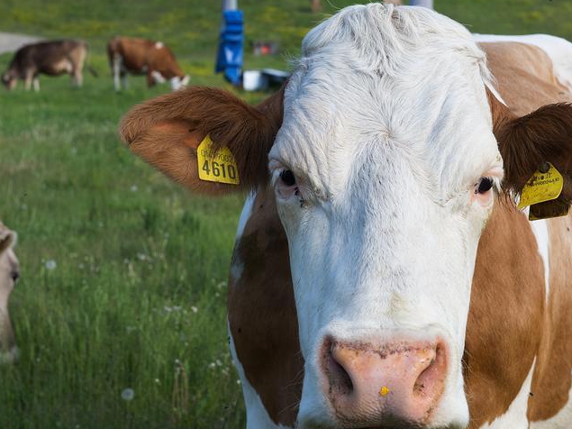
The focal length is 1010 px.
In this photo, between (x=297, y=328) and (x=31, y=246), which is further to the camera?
(x=31, y=246)

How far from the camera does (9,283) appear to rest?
20.2 feet

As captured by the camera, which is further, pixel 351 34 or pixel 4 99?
pixel 4 99

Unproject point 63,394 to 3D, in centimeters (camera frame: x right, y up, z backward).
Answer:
(-103, -83, -474)

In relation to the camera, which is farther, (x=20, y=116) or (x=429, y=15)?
(x=20, y=116)

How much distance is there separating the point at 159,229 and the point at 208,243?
85 centimetres

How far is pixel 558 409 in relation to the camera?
3645 mm

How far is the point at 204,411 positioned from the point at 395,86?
7.48 ft

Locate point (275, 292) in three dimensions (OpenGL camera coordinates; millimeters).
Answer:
(-30, -218, -2845)

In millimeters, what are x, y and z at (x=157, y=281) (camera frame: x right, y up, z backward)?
(-800, -416, -6324)

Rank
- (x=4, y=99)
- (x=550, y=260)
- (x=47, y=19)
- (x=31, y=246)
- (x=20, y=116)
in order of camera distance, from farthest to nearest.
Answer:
(x=47, y=19)
(x=4, y=99)
(x=20, y=116)
(x=31, y=246)
(x=550, y=260)

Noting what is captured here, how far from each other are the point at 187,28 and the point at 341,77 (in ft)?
164

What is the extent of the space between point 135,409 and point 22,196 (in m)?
5.40

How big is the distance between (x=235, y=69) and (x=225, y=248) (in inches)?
697

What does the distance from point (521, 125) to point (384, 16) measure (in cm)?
50

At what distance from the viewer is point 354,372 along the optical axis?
212 centimetres

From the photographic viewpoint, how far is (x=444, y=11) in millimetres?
42939

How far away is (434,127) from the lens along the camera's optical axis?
8.26 feet

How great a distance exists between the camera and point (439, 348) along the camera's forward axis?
2.18 metres

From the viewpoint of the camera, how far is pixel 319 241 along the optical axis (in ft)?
8.04

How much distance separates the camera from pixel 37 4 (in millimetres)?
57153

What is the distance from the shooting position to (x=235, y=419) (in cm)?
429

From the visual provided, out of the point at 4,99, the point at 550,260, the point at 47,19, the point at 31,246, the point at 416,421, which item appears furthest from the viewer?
the point at 47,19
